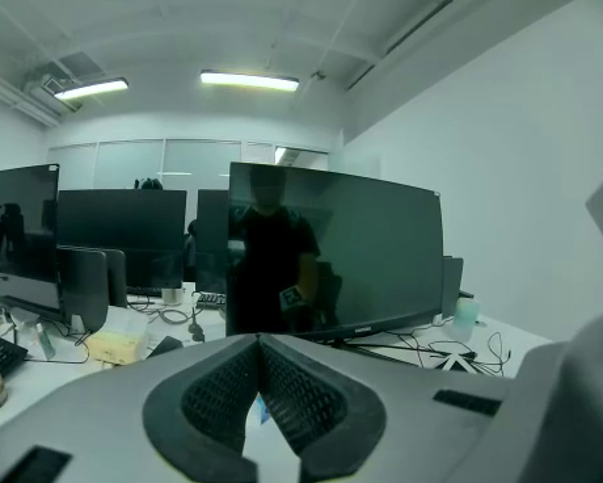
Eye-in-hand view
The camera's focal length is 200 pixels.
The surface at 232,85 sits 261.9 cm from the camera.
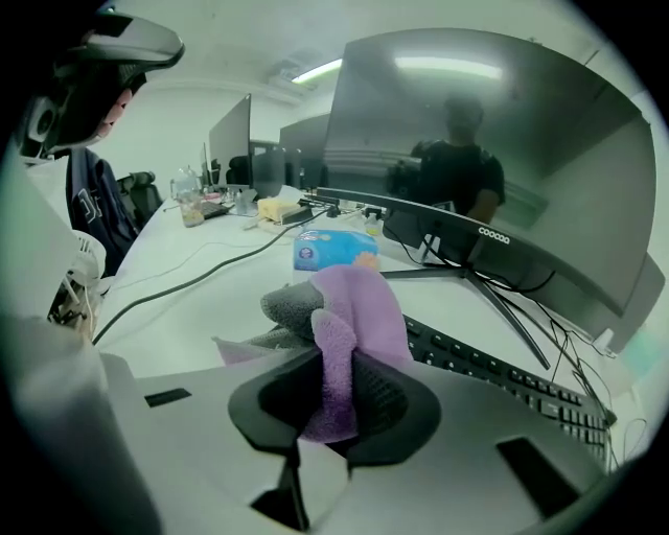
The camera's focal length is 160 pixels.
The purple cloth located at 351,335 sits 9.7 cm from the camera.
